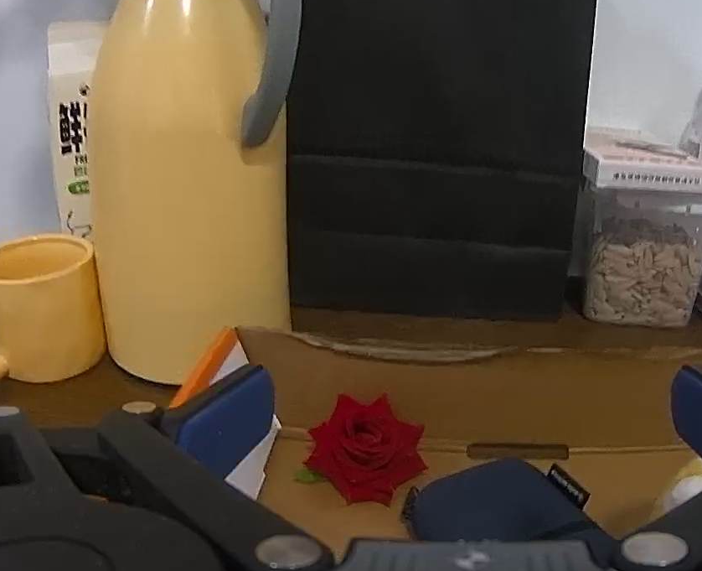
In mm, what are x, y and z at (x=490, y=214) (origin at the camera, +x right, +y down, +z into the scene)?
(111, -57, 490)

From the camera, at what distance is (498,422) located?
34.3 cm

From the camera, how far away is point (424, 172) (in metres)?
0.488

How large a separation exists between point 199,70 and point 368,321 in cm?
25.6

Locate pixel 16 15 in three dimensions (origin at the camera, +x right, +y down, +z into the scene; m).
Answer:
(-0.402, -0.288, 0.600)

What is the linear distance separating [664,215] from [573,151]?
93mm

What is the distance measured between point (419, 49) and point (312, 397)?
0.277 metres

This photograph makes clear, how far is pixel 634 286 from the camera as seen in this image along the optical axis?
0.483 meters

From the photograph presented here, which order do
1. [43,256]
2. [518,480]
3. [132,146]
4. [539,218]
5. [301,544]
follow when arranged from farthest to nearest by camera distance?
[539,218] > [43,256] > [132,146] > [518,480] > [301,544]

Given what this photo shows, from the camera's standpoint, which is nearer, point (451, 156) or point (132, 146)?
point (132, 146)

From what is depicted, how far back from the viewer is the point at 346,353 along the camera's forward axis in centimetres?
33.7

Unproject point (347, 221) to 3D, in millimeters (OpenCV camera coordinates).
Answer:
(-3, -52, 512)

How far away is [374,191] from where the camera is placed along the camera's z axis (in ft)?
1.642

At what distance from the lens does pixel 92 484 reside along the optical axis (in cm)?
9.5

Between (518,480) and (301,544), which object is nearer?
(301,544)

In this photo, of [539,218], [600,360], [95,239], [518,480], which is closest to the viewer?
[518,480]

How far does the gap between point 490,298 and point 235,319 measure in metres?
0.219

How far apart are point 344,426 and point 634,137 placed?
1.243ft

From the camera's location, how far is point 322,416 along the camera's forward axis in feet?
1.168

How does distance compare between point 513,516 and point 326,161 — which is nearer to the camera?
point 513,516

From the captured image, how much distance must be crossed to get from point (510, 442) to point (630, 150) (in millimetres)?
260

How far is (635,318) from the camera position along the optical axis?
0.494 metres

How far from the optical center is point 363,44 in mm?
466
